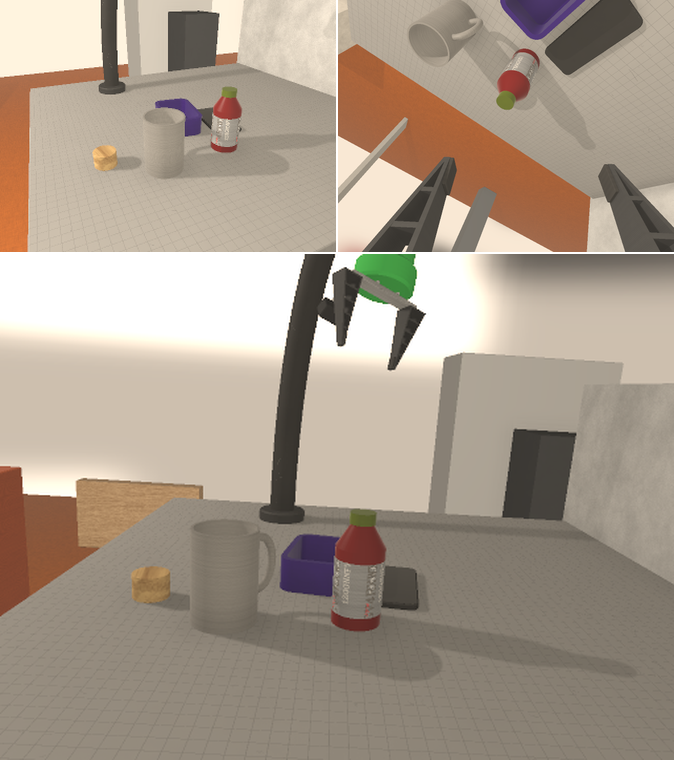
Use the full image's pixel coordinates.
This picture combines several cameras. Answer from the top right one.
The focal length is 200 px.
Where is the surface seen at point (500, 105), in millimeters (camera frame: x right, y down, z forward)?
(-10, -34, 335)

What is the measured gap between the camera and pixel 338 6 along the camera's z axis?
1.355 metres

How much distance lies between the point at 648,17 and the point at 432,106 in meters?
2.201

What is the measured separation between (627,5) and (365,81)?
8.975 ft

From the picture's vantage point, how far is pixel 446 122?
2384 millimetres

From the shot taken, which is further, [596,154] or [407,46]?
[596,154]

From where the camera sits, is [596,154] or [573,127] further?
[596,154]

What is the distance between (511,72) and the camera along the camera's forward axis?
334 mm

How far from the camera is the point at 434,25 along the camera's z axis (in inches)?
11.75

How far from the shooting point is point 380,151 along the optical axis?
238.6 centimetres

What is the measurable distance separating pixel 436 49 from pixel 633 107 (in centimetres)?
40.2

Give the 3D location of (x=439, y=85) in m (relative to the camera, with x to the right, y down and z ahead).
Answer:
(-0.180, -0.110, 0.546)

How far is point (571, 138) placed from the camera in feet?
1.727

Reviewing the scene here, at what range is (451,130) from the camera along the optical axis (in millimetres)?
2495

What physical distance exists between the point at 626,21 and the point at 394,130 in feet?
8.778

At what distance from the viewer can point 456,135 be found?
2542mm
